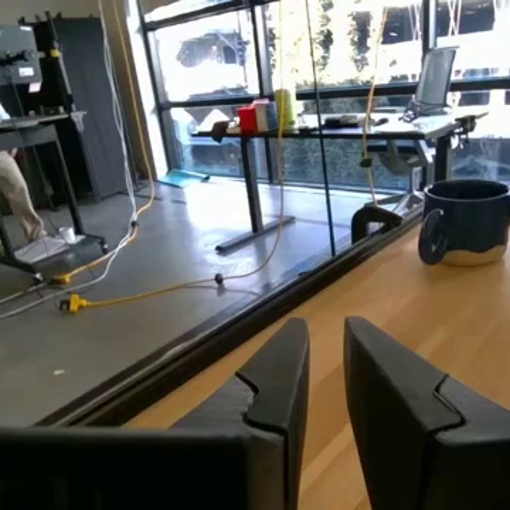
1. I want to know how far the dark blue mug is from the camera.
551mm
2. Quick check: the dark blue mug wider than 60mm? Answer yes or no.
Yes
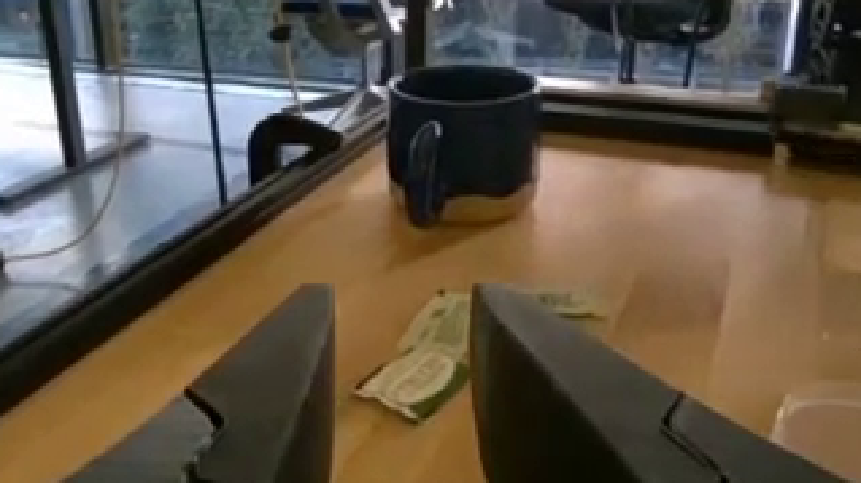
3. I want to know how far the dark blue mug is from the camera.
555mm
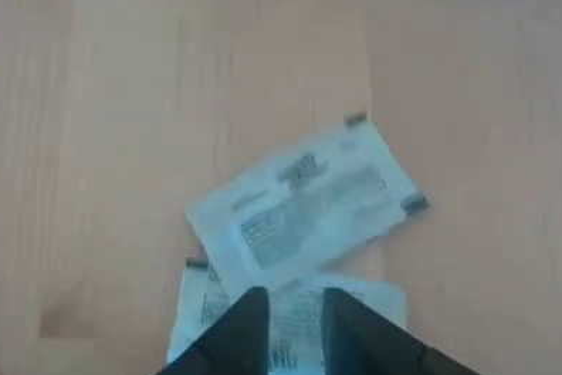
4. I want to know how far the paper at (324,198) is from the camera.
132mm
